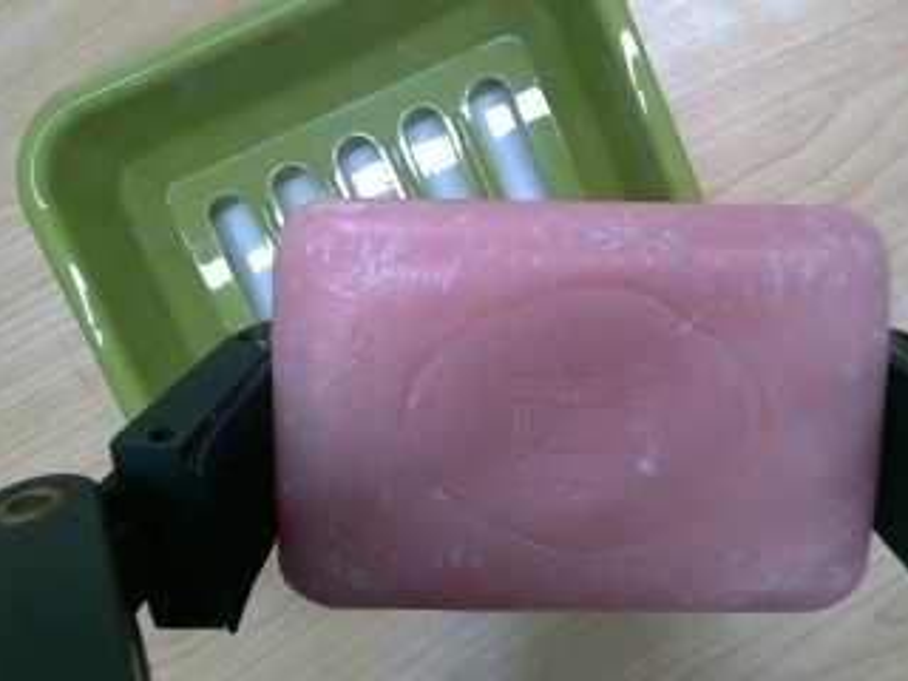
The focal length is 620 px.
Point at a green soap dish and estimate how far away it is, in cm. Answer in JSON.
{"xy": [276, 114], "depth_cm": 14.2}
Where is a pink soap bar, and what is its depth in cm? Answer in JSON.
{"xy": [580, 375], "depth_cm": 7.0}
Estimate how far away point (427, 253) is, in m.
0.069
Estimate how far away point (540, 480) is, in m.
0.072
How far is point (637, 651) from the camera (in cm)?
17.2
